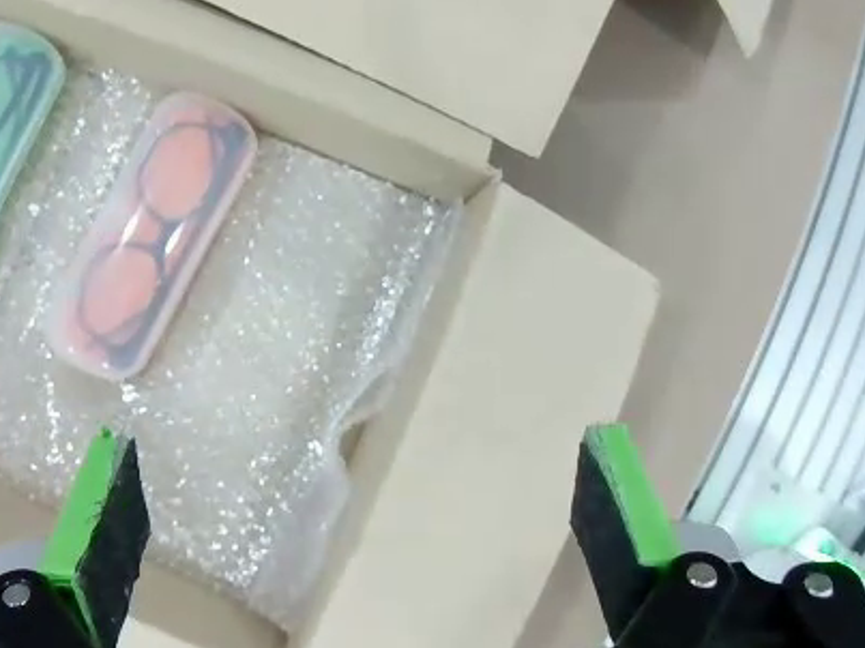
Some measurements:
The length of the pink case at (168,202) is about 17 centimetres.
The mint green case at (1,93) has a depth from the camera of 43 centimetres.
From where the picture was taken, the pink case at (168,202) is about 43 centimetres away.
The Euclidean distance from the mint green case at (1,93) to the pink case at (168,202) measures 12 centimetres.
